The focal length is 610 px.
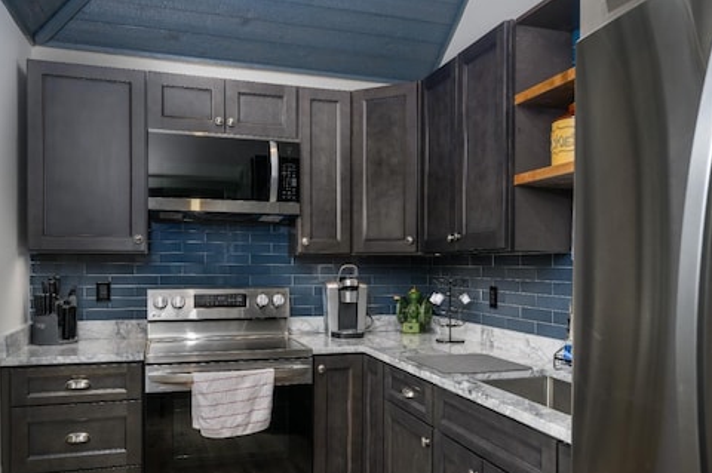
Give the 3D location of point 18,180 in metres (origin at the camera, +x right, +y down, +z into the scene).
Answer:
(-1.58, -0.26, 2.91)

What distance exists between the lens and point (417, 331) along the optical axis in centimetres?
344

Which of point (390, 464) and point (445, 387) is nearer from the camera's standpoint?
point (445, 387)

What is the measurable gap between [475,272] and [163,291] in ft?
5.40

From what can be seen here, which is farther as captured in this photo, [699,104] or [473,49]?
[473,49]

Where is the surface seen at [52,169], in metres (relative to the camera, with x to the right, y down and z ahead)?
(-1.42, -0.31, 2.90)

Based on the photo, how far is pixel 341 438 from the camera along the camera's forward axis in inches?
114

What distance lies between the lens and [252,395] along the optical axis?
8.83 feet

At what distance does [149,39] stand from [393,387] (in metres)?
2.19

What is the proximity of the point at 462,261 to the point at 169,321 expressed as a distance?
1602 mm

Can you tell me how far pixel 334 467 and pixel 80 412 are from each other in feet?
3.84

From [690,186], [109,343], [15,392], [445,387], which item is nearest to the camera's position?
[690,186]

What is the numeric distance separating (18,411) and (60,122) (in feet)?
4.33

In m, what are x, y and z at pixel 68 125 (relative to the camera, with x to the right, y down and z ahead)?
(-1.35, -0.52, 2.92)

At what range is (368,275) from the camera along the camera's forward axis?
367cm

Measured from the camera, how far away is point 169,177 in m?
3.00

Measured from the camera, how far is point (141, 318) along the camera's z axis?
3268 mm

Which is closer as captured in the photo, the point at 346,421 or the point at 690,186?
the point at 690,186

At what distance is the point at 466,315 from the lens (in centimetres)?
322

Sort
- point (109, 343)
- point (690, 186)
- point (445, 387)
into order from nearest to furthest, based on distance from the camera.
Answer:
point (690, 186), point (445, 387), point (109, 343)

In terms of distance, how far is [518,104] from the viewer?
7.72 ft

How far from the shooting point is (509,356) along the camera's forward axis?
266 centimetres

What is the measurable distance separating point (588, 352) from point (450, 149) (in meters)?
1.94
